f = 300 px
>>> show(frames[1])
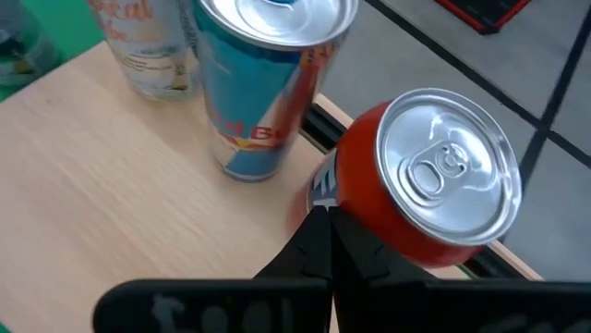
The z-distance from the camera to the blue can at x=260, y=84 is 10.0 centimetres.
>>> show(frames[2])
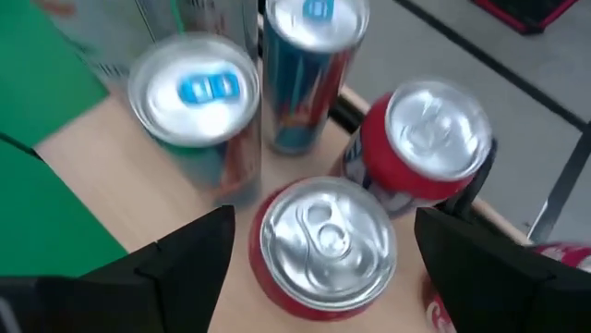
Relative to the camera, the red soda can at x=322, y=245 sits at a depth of 10.6 centimetres.
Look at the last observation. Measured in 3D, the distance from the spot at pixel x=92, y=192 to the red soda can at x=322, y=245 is 20.9 centimetres.
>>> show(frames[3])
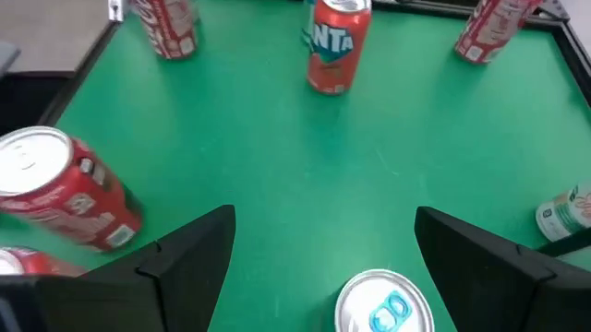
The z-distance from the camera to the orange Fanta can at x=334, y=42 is 33.6 centimetres.
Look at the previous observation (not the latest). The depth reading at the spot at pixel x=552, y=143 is 123.4 centimetres.
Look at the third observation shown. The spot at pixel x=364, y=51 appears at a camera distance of 46.6 centimetres.
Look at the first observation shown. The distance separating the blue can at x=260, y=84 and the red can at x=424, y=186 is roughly 6.5 centimetres.
